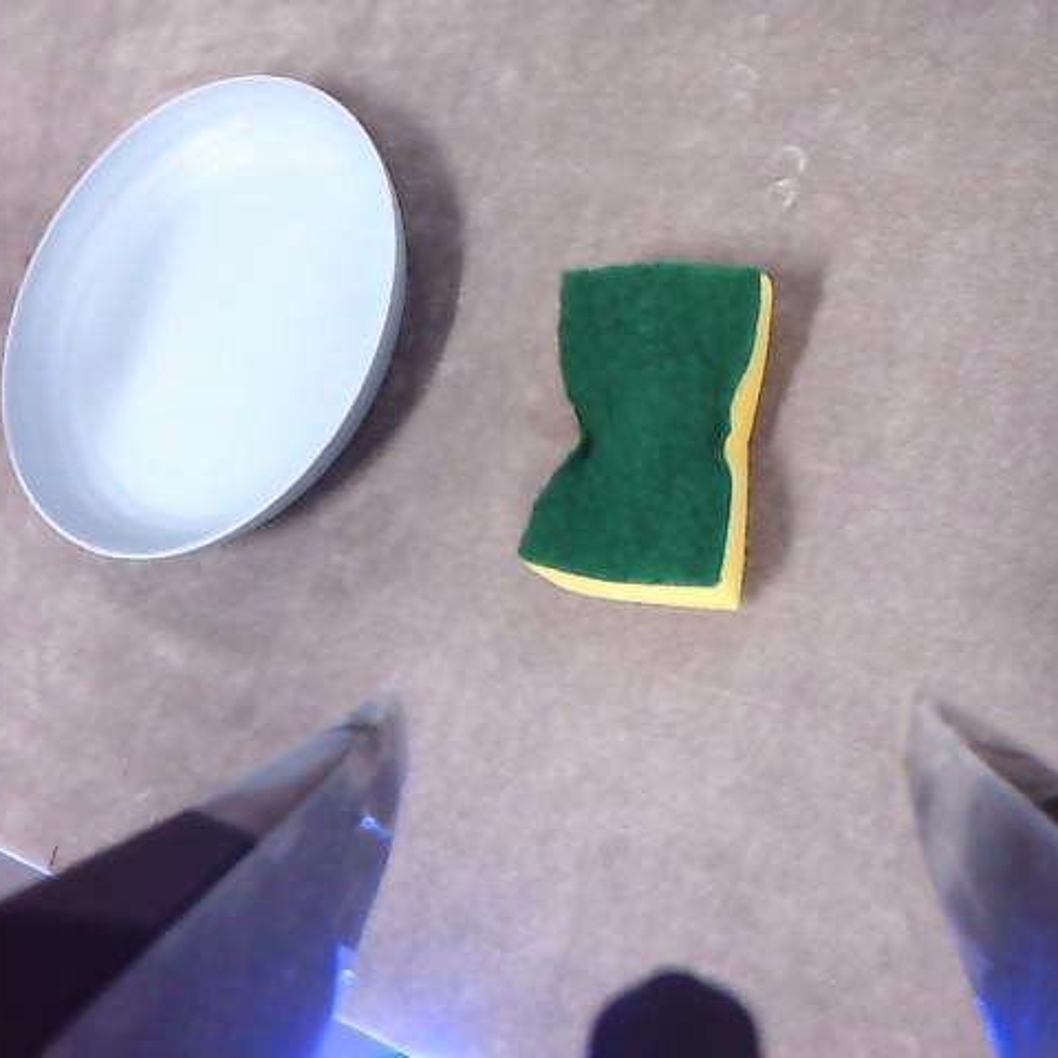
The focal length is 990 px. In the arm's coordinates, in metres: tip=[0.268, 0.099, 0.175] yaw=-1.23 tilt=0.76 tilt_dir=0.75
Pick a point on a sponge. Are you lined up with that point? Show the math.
Sponge: at (653, 435)
Spot straight below the gripper: (861, 788)
Error right in the image ~ -0.050 m
Error up in the image ~ 0.101 m
Image right, in the arm's axes = (cos(yaw), sin(yaw)) = (cos(-1.23), sin(-1.23)) = (0.334, -0.942)
Image up, in the arm's axes = (-sin(yaw), cos(yaw)) = (0.942, 0.334)
Move = error right * image right + error up * image up = -0.050 * (0.334, -0.942) + 0.101 * (0.942, 0.334) = (0.078, 0.081) m
Target = tip + move = (0.268, 0.099) + (0.078, 0.081) = (0.346, 0.180) m
Length of the move = sqrt(0.078**2 + 0.081**2) = 0.112 m
Lined up (within 0.02 m)? 0.112 >= 0.02, so no
